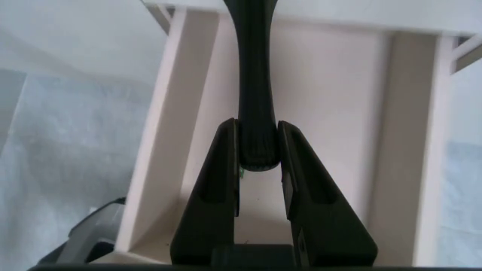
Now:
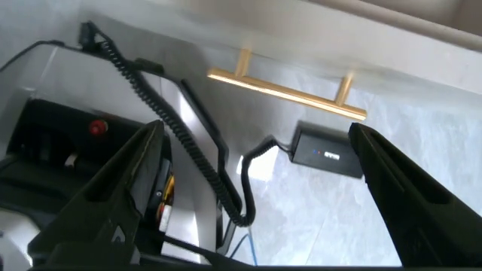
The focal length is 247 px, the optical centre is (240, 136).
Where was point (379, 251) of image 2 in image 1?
out of view
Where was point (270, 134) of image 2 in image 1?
out of view
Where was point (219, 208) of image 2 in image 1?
out of view
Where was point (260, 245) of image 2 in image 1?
out of view
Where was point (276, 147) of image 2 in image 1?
out of view
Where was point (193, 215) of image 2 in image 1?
out of view
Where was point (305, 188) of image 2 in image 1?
out of view
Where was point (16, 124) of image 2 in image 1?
out of view
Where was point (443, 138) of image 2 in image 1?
out of view
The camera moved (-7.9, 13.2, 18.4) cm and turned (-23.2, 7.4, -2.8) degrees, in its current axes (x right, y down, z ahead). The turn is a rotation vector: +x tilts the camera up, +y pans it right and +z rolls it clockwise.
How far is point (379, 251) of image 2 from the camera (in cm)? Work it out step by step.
Same point in image 1: out of view, so can't triangulate
Depth ≈ 84.6 cm
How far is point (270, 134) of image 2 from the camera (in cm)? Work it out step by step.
Same point in image 1: out of view, so can't triangulate
Depth ≈ 72.6 cm
